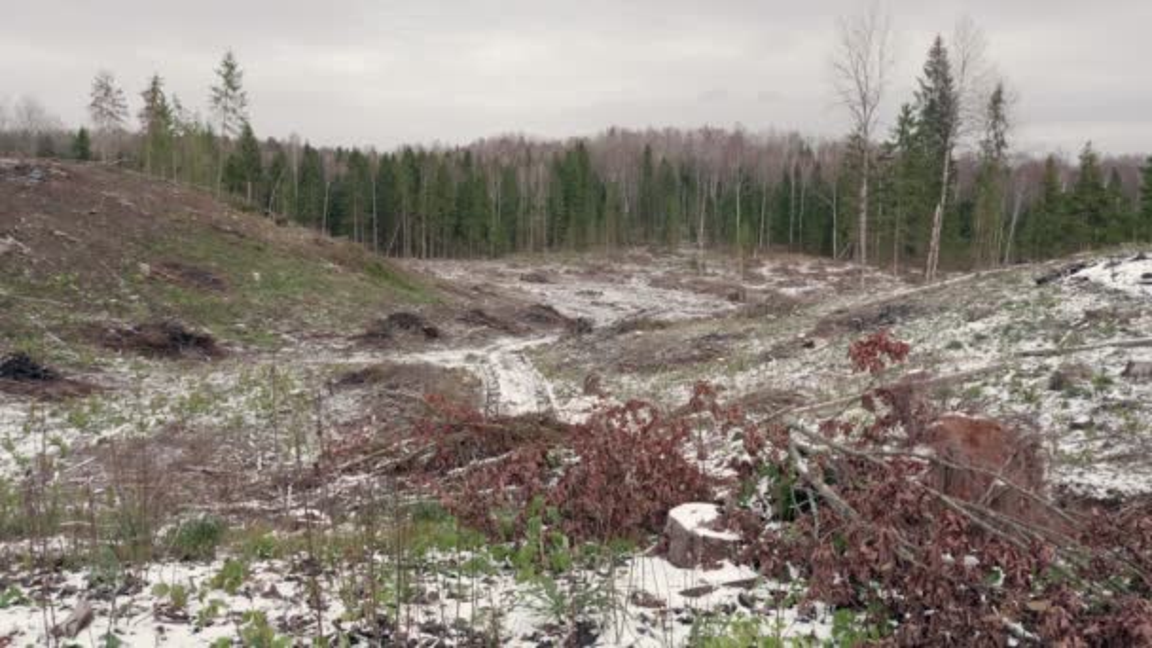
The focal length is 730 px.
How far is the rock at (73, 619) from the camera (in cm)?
449.4
